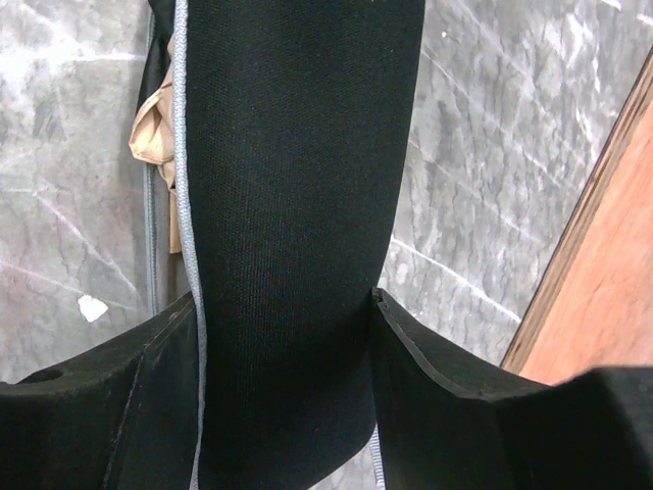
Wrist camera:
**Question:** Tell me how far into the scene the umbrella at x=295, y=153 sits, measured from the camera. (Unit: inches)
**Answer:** I'd estimate 4.3 in.

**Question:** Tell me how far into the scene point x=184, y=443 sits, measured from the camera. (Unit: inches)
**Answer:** I'd estimate 4.4 in.

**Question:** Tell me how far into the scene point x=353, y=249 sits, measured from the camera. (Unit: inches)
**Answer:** I'd estimate 5.0 in.

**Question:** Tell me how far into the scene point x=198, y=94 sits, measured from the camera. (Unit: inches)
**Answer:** I'd estimate 4.0 in.

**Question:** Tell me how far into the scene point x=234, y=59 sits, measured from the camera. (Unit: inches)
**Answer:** I'd estimate 4.0 in.

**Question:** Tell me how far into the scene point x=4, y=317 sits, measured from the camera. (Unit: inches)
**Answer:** I'd estimate 5.7 in.

